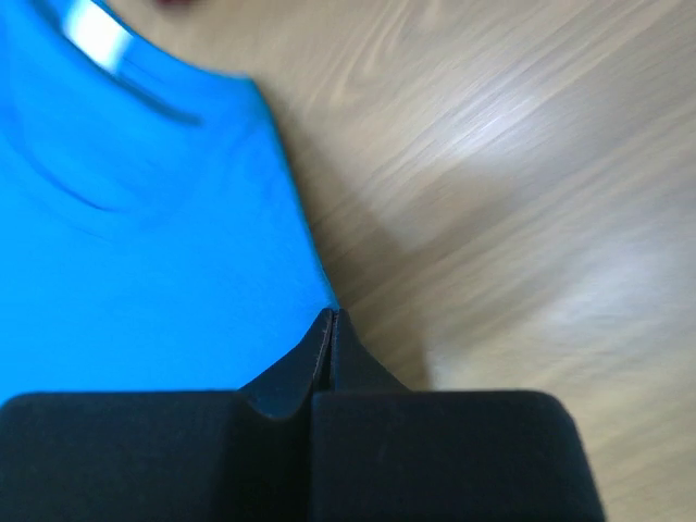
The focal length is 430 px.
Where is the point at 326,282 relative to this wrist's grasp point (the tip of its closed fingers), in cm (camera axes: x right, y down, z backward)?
(-0.6, -1.0, -6.3)

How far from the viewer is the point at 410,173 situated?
19.4cm

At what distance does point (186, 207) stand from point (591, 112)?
195 millimetres

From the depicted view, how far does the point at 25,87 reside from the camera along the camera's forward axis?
0.780ft

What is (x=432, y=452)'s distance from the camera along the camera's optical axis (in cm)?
3.1

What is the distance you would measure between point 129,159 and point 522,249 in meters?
0.21

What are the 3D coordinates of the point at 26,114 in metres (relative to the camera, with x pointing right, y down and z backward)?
(-0.186, -0.085, -0.242)

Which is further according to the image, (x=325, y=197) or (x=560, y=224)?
(x=325, y=197)

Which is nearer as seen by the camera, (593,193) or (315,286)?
(593,193)

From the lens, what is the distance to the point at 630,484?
193 mm

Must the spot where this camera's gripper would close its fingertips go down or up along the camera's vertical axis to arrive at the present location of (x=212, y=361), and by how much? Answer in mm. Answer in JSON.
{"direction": "down", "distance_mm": 38}

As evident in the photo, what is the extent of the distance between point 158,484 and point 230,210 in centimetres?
19.7

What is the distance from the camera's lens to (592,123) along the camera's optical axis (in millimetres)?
173

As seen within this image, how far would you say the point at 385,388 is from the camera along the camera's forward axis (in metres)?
0.08

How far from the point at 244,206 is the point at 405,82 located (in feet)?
0.32

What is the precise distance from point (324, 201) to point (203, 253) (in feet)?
0.25

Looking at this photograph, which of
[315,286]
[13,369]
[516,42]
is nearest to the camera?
[516,42]

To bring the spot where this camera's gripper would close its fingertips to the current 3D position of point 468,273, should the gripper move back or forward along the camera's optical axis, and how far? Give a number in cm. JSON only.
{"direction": "forward", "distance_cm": 4.6}

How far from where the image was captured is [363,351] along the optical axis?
106mm

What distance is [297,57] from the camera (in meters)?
0.20

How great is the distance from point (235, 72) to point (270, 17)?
3.0 centimetres

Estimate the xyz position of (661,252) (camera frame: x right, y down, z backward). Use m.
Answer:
(0.129, -0.004, -0.175)

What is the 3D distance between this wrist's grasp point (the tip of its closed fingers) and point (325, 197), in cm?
7.7

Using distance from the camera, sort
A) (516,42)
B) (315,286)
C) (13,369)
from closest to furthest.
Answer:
(516,42), (315,286), (13,369)

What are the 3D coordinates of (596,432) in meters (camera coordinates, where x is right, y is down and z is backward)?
(0.112, 0.077, -0.193)

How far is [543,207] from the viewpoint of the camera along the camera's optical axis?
0.600 ft

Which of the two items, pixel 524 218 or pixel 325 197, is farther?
pixel 325 197
